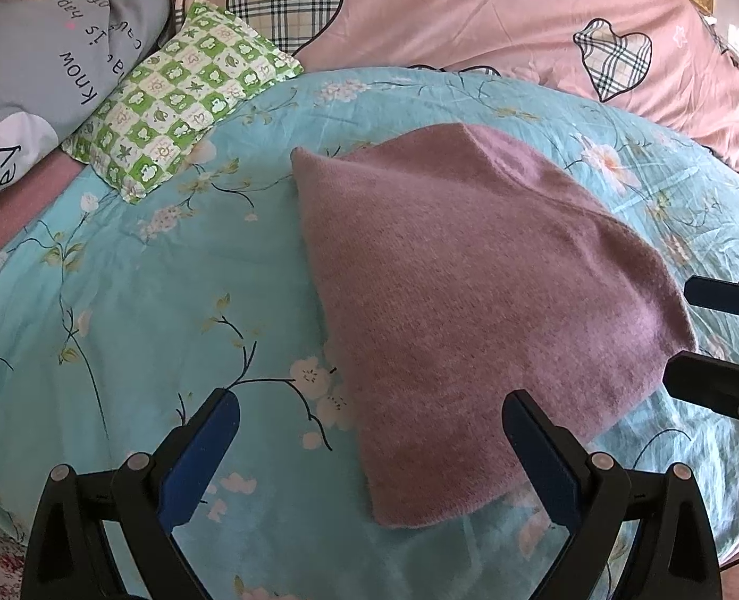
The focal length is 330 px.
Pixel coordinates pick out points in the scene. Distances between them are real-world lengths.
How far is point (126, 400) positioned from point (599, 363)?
0.980 ft

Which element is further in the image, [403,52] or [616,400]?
[403,52]

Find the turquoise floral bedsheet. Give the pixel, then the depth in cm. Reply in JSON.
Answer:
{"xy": [138, 313], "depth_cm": 22.4}

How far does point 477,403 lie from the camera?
141mm

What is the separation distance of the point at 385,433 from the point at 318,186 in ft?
0.620

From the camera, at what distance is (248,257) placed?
258mm

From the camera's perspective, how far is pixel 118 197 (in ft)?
1.111

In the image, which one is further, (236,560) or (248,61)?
(248,61)

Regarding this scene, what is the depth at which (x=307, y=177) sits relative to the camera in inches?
10.40

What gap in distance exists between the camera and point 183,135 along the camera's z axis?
1.195 feet

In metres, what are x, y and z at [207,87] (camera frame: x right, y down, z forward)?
(-0.246, -0.320, 0.374)

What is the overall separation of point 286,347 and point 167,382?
8.9 centimetres

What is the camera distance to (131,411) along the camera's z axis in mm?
171

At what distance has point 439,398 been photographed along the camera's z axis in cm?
14.5

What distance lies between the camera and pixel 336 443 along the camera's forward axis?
16.7cm

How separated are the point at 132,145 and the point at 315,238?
353mm

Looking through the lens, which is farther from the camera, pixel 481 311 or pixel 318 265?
pixel 318 265

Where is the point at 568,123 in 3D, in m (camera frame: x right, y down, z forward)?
(0.300, -0.265, 0.373)
